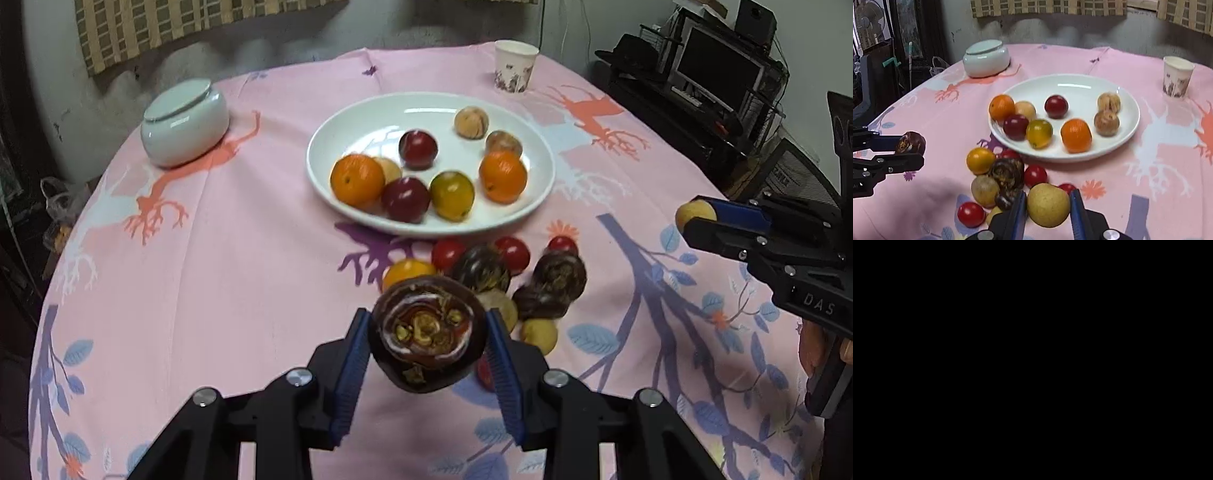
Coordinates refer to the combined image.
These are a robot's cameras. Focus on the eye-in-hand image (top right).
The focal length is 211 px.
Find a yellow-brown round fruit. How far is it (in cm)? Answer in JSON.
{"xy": [1048, 205], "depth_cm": 11.5}
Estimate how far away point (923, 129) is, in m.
0.39
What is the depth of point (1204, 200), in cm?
21.3
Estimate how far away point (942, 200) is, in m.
0.26
